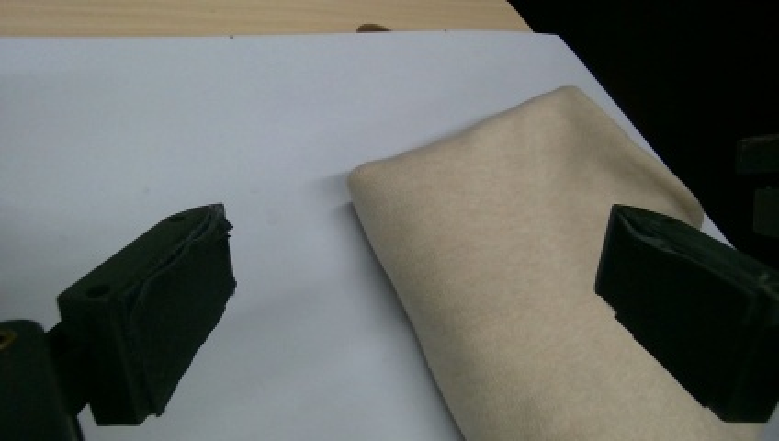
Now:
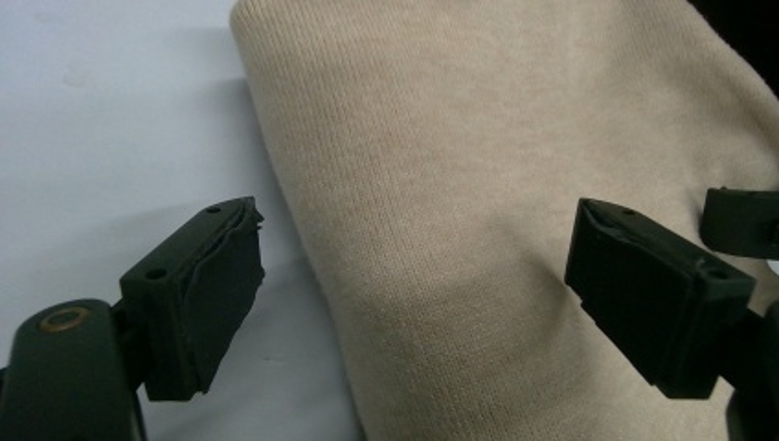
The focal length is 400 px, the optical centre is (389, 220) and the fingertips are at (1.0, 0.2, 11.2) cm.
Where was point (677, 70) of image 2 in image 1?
[608, 162]
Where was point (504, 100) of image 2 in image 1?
[497, 203]
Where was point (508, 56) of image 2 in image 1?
[497, 174]
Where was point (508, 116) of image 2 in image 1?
[500, 212]
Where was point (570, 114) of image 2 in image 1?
[541, 200]
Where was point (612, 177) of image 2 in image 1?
[570, 236]
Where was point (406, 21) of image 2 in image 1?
[439, 170]
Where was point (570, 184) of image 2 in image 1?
[541, 246]
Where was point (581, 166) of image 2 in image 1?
[549, 233]
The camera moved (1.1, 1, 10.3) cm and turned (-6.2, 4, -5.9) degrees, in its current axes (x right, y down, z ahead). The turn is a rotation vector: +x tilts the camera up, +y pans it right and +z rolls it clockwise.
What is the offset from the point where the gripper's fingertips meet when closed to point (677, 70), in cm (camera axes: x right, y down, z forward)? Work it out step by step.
Match in image 1: (608, 162)
Lens distortion: small
Without the rotation = (608, 162) rotated by (6.2, -4, 5.9) degrees = (583, 141)
Shift in x = 583 - 677 = -94 px
Pixels from centre = 583 - 389 = 194 px
Depth = (focal length * move right - pixels from centre * move ahead) / shift = (400 * 1.1 - 194 * 10.3) / (-94) = (440 - 1998.2) / (-94) = -1558.2 / (-94) = 16.6 cm
Right of the camera: about 12.1 cm
Down from the camera: about -6.3 cm
Offset = (right, down, depth) - fingertips = (12.1, -6.3, 16.6) - (1.0, 0.2, 11.2) = (11.1, -6.5, 5.4) cm
Would the fingertips close on that exact spot? no
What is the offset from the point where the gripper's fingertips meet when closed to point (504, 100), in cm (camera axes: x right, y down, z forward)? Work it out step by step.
Match in image 1: (497, 203)
Lens distortion: small
Without the rotation = (497, 203) rotated by (6.2, -4, 5.9) degrees = (472, 170)
Shift in y = 170 - 100 = 70 px
Pixels from centre = 170 - 220 = -50 px
Depth = (focal length * move down - pixels from centre * move ahead) / shift = (400 * 1 - (-50) * 10.3) / 70 = (400 - (-515)) / 70 = 915 / 70 = 13.1 cm
Right of the camera = (x - centre x) * depth / focal length = (504 - 389) * 13.1 / 400 = 3.8 cm
Down from the camera = (y - centre y) * depth / focal length = (100 - 220) * 13.1 / 400 = -3.9 cm
Offset = (right, down, depth) - fingertips = (3.8, -3.9, 13.1) - (1.0, 0.2, 11.2) = (2.8, -4.1, 1.9) cm
Would the fingertips close on that exact spot? no
